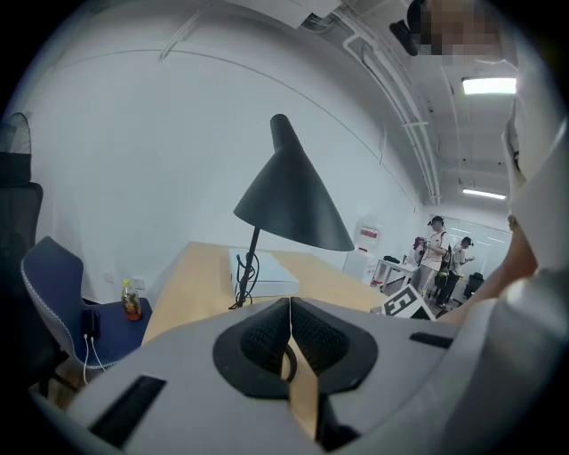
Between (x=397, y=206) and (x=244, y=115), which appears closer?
(x=244, y=115)

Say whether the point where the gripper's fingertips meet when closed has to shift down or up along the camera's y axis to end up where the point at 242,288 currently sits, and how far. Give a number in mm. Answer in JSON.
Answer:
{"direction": "down", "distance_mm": 77}

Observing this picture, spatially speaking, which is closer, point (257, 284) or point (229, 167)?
point (257, 284)

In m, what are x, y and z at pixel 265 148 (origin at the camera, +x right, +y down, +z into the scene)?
(-0.145, -0.565, 0.855)

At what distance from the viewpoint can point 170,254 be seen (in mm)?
705

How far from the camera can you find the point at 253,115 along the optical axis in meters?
0.760

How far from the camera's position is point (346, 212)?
4.467 ft

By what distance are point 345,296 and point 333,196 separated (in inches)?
37.13

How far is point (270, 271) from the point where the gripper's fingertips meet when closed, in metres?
0.425

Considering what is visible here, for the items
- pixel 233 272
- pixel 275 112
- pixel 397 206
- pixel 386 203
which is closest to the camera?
pixel 233 272

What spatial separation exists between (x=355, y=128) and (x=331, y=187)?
2.713 ft

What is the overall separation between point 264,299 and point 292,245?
0.719 meters

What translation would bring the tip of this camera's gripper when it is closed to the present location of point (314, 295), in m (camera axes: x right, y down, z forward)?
(0.108, 0.220, 0.404)

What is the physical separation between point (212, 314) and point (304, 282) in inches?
16.91

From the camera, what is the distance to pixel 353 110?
114.7 cm

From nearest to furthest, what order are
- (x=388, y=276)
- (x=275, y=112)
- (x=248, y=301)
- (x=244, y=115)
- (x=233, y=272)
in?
(x=248, y=301) → (x=233, y=272) → (x=244, y=115) → (x=275, y=112) → (x=388, y=276)

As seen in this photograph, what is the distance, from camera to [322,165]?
1100mm

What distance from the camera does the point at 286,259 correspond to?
0.891m

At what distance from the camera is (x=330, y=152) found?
1.110 m

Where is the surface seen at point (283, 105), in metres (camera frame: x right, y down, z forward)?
(-0.022, -0.965, 0.824)

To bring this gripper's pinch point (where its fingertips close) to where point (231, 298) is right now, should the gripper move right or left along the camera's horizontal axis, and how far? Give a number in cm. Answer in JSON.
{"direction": "left", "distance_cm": 18.3}

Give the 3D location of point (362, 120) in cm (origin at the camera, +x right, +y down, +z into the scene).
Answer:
(92.4, -132.3, 123.5)

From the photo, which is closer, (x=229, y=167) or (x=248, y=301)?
(x=248, y=301)

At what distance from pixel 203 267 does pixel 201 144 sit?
0.727 meters

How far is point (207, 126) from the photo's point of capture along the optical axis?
65.2 centimetres

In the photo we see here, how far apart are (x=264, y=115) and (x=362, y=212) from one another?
4.725 feet

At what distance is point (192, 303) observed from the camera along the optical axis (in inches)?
12.11
